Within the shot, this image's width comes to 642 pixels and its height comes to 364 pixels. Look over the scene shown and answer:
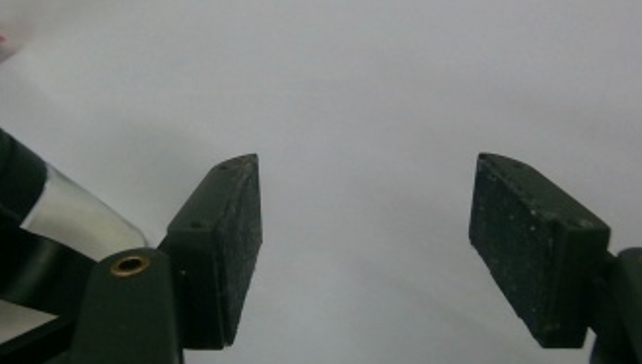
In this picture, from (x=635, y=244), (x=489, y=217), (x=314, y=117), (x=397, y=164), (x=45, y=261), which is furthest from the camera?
(x=314, y=117)

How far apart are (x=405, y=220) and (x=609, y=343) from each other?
0.370 ft

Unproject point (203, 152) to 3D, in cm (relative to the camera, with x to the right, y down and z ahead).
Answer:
(-6.2, -1.6, 22.6)

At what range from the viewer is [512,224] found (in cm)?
8.2

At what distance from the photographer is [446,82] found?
20.8 centimetres

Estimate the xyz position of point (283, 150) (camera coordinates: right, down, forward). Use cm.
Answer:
(-1.9, -1.6, 21.3)

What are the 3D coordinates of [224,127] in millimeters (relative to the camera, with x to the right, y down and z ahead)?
(-52, -30, 231)

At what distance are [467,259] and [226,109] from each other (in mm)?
151

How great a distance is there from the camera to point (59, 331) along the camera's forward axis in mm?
69

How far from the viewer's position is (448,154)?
0.187 metres

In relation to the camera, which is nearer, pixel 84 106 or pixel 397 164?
pixel 397 164

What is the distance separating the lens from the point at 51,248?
0.417ft

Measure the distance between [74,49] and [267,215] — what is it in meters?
0.221

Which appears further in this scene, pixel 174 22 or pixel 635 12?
pixel 174 22

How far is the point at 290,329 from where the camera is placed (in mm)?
166

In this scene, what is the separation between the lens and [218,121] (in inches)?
9.24

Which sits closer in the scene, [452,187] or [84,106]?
[452,187]

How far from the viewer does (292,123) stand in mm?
220

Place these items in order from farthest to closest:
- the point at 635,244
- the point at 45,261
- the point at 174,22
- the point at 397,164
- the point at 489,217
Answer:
1. the point at 174,22
2. the point at 397,164
3. the point at 635,244
4. the point at 45,261
5. the point at 489,217

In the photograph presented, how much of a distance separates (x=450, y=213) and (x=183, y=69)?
18.7 cm

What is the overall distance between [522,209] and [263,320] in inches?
4.77

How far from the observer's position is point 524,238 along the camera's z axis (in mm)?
78

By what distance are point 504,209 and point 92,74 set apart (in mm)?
289
